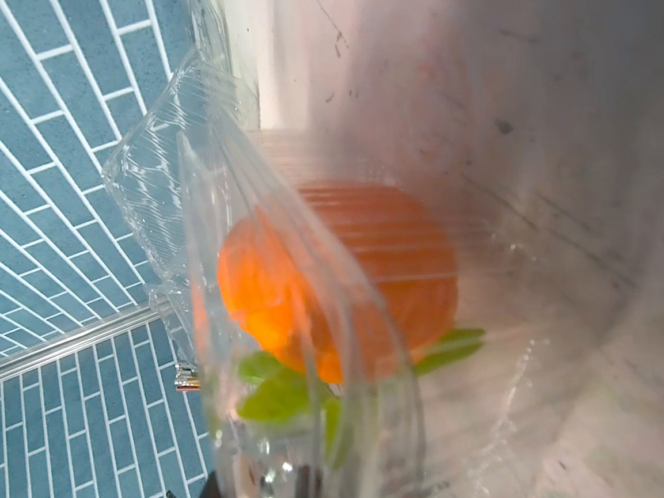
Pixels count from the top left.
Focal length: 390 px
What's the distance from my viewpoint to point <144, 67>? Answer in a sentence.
The range from the camera to point <144, 67> is 40.8 cm.
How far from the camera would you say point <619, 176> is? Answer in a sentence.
The estimated depth of point <619, 176> from the camera is 8.5 cm.
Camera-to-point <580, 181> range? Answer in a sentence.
The distance between the lens and point <580, 181> is 9.2 cm.
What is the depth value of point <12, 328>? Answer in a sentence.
Along the camera's viewing axis, point <12, 328> is 64.0 cm out.
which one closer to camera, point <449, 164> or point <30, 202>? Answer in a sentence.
From the camera's viewpoint, the closer of point <449, 164> and point <30, 202> is point <449, 164>.
